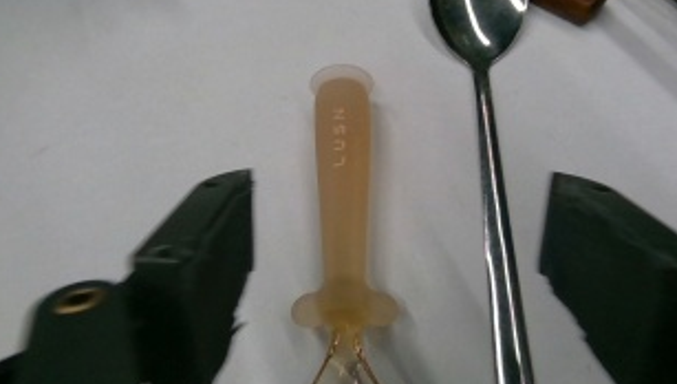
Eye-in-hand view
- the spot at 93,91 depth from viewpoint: 0.184 meters
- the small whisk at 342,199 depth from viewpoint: 0.133 meters
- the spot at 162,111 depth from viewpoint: 0.175 meters
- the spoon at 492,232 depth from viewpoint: 0.137 meters
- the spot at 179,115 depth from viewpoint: 0.173 meters
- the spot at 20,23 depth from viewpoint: 0.209 meters
